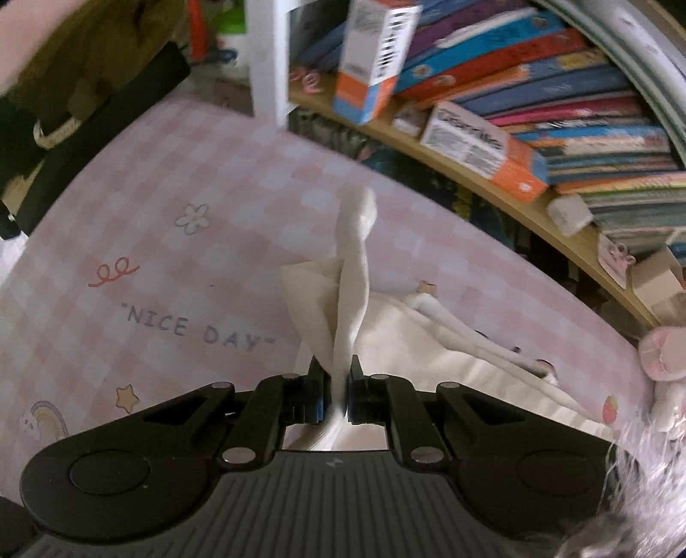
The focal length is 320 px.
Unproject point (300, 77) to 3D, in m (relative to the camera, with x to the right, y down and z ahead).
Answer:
(-0.038, -0.242, 0.316)

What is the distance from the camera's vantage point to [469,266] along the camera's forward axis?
0.297m

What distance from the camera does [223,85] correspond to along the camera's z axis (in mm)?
373

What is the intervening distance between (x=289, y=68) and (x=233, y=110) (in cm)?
9.2

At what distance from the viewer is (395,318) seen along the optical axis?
0.824ft

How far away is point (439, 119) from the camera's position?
10.96 inches

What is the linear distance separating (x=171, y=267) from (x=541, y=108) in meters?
0.405

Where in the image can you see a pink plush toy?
[660,352]

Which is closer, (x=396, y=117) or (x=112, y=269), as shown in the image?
(x=112, y=269)

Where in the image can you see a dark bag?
(64, 129)

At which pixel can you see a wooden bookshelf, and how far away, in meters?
[409, 144], 0.307 meters

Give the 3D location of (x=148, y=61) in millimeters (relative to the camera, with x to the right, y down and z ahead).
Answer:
(-247, -298, 294)

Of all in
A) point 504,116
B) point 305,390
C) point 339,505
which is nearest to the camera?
point 339,505

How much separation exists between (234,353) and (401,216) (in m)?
0.202

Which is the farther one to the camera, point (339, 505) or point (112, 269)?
point (112, 269)

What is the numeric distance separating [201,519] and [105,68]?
1.420 ft

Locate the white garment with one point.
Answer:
(352, 275)

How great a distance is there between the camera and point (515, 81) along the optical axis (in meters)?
0.237

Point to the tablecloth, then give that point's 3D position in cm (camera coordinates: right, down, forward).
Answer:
(172, 241), at (-15.2, -4.1, 27.2)

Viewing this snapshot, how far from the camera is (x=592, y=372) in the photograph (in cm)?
26.8

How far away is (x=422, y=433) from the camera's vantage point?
62 mm

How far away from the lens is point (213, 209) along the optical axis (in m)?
0.289
